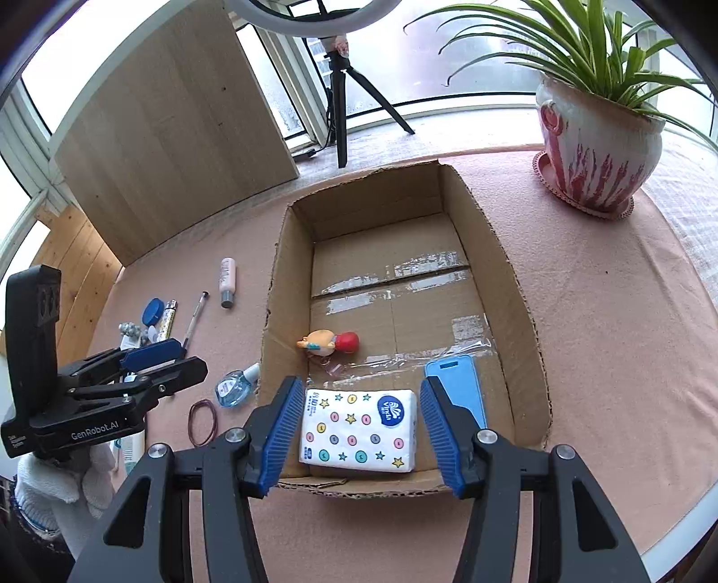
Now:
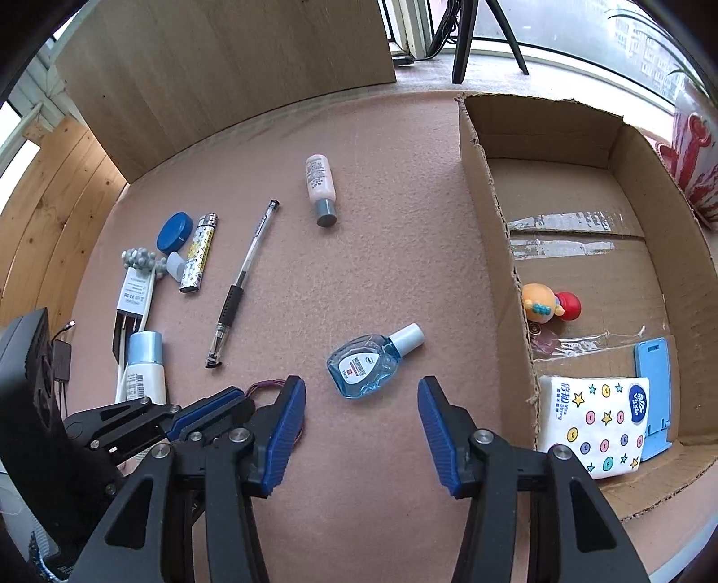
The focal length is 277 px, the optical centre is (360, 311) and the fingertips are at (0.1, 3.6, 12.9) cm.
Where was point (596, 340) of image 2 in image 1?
[387, 363]
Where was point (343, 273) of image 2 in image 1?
[233, 337]
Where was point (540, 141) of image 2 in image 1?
[364, 213]
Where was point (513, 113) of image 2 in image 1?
[331, 201]
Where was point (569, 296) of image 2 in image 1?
[348, 334]
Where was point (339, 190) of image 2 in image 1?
[238, 282]
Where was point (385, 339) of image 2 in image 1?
[241, 372]
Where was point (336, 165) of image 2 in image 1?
[240, 263]
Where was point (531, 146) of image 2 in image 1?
[358, 220]
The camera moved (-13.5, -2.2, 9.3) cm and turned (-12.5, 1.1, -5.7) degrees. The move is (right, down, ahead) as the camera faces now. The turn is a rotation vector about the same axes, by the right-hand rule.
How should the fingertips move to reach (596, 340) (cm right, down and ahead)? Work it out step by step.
Match in image 1: (387, 363)
Lens distortion: too large to triangulate
Depth ≈ 12.7 cm
Right of the camera ≈ 14.9 cm
Down from the camera ≈ 1.8 cm
From the fingertips = (right, down, depth) − fingertips = (14.9, 1.8, 12.7) − (0.1, 3.6, 12.9) = (14.8, -1.8, -0.2) cm
Would closing now pinch that exact spot? no
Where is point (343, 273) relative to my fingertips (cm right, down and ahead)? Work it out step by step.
Match in image 1: (233, 337)
Lens distortion: too large to triangulate
Depth ≈ 18.6 cm
Right of the camera = (x − centre x) × depth ÷ focal length = (343 − 360) × 18.6 ÷ 277 = -1.1 cm
Down from the camera = (y − centre y) × depth ÷ focal length = (273 − 311) × 18.6 ÷ 277 = -2.6 cm
From the fingertips = (right, down, depth) − fingertips = (-1.1, -2.6, 18.6) − (0.1, 3.6, 12.9) = (-1.2, -6.2, 5.7) cm
Would closing now pinch that exact spot? no
